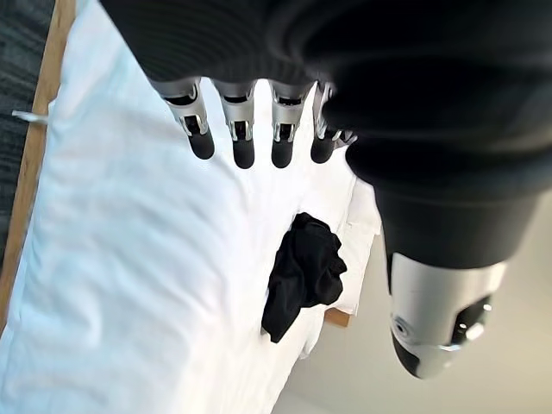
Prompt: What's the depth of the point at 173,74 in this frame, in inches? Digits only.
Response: 3.3

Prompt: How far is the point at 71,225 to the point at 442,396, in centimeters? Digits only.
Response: 199.4

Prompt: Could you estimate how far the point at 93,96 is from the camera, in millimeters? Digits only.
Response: 298

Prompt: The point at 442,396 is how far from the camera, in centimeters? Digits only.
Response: 156.5

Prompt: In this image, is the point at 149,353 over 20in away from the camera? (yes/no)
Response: no

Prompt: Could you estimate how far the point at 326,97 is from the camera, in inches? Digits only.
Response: 2.8

